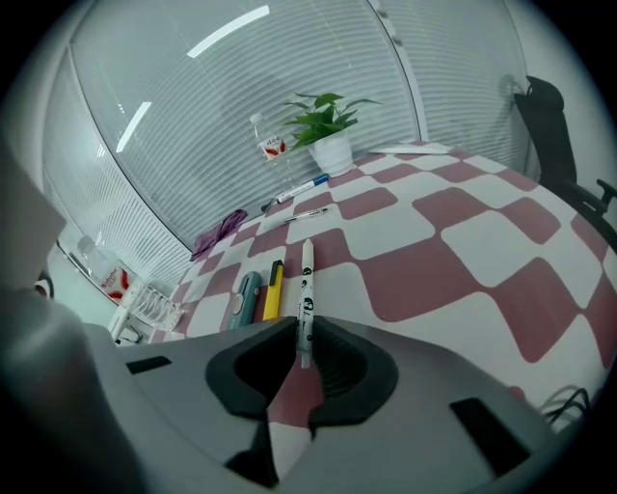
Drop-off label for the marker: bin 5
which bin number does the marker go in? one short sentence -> The marker goes in bin 5.
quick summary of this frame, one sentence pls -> A gripper is over a table with pens, a cutter and a potted plant on it, next to glass panels with blinds.
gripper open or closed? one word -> Open
How far do you reckon the grey-blue plastic cutter at pixel (246,294) is from the yellow marker pen at pixel (274,290)? -> roughly 3.7 centimetres
Tell me the distance from the viewpoint to the red-and-white checked worktop at pixel (434,242). -> roughly 11.3 centimetres
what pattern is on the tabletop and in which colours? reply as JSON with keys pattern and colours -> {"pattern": "wavy checks", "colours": ["dark red", "white"]}
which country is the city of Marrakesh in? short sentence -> Marrakesh is in Morocco.
Give the depth of the yellow marker pen at pixel (274,290) relative to the camera. -> roughly 14.9 centimetres
